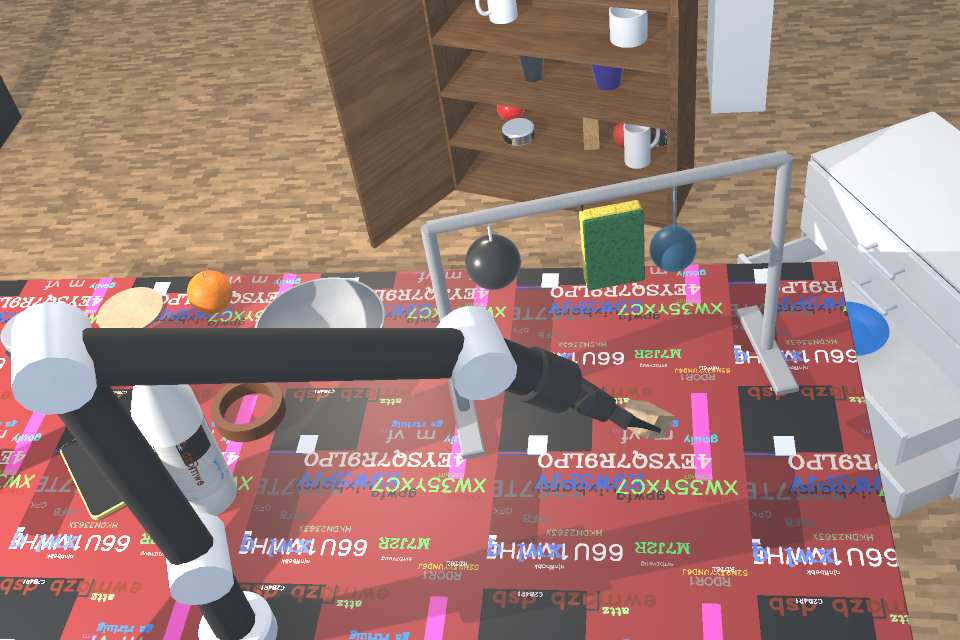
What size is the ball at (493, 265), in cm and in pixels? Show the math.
Real size ≈ 6.4 cm
Edge pixels: (493, 234), (493, 289)
Apparent size = 289 - 234 = 55 px
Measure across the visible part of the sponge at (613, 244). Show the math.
Real size ≈ 7.3 cm
Edge pixels: (582, 247), (643, 243)
Apparent size = sqrt((643 - 582)^2 + (247 - 243)^2) = 61 px
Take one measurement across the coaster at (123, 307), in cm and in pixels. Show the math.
Real size ≈ 10.2 cm
Edge pixels: (101, 307), (162, 307)
Apparent size = 162 - 101 = 61 px
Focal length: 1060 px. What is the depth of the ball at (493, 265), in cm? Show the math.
Distance from the camera = focal length * real size / apparent size = 1060 * 6.4 / 55 = 123.3 cm
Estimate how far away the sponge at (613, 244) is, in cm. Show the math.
Distance from the camera = focal length * real size / apparent size = 1060 * 7.3 / 61 = 126.9 cm
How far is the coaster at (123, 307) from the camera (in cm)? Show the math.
Distance from the camera = focal length * real size / apparent size = 1060 * 10.2 / 61 = 177.2 cm
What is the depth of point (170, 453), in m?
1.281
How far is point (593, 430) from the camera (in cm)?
140.2
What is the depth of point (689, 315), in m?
1.528
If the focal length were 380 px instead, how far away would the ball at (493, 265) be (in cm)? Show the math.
Distance from the camera = focal length * real size / apparent size = 380 * 6.4 / 55 = 44.2 cm
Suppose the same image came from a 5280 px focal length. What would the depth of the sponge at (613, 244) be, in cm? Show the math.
Distance from the camera = focal length * real size / apparent size = 5280 * 7.3 / 61 = 631.9 cm
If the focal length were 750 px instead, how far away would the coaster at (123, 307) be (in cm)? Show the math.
Distance from the camera = focal length * real size / apparent size = 750 * 10.2 / 61 = 125.4 cm
